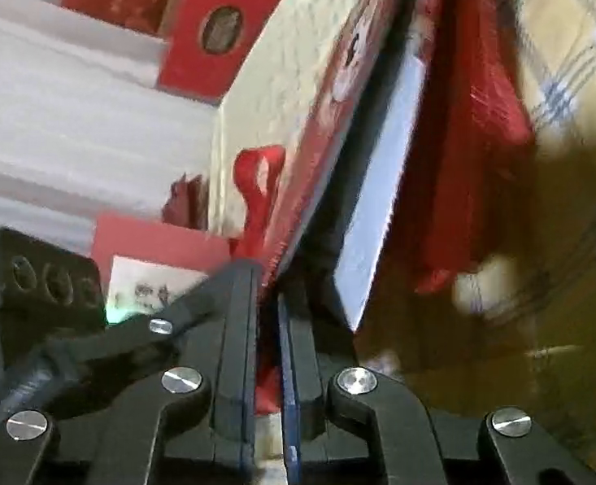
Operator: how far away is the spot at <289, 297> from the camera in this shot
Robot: Approximately 4.5 in
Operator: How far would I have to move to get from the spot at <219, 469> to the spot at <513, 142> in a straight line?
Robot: Approximately 5.1 in
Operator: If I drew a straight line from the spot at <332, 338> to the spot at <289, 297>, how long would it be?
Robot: Approximately 0.7 in
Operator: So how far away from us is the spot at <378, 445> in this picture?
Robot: Approximately 2.8 in
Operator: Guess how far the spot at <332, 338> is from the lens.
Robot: Approximately 4.0 in
